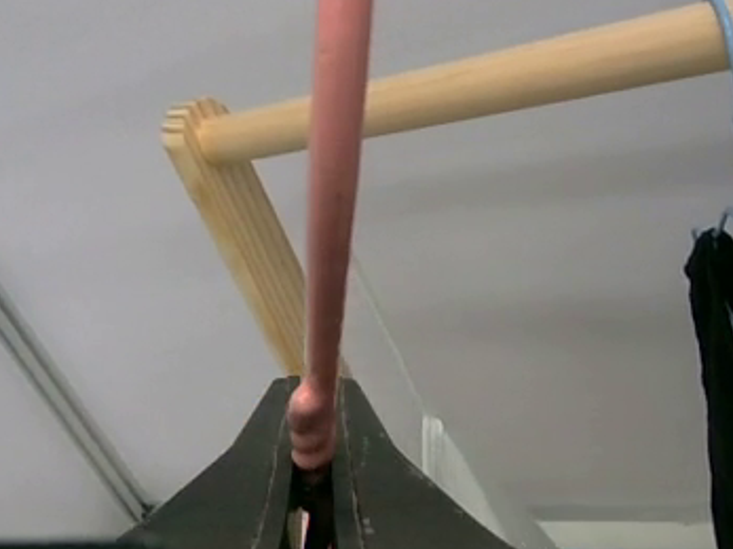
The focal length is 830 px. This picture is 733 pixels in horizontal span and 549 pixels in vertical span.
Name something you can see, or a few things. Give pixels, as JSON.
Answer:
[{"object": "pink hanger", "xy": [341, 104]}]

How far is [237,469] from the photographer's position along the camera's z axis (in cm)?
9.9

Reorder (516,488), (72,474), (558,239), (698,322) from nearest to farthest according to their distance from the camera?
(698,322)
(558,239)
(516,488)
(72,474)

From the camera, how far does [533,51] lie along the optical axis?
0.364 metres

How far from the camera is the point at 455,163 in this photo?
2.354ft

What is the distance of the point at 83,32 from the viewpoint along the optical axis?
0.763 meters

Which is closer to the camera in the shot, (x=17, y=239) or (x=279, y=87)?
(x=279, y=87)

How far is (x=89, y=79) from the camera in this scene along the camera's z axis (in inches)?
31.11

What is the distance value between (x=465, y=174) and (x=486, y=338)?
178 millimetres

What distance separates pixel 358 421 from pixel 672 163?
59.9 cm

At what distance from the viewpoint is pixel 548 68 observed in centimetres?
35.9

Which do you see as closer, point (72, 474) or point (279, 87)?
point (279, 87)

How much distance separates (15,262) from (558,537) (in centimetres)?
70.0

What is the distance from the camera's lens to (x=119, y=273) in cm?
92.6

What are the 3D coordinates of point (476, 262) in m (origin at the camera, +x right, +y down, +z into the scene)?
(0.100, -0.010, 0.766)

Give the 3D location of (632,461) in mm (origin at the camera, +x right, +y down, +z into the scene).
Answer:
(267, 188, 836)

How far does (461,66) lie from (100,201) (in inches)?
23.32

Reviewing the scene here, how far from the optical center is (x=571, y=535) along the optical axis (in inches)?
34.05
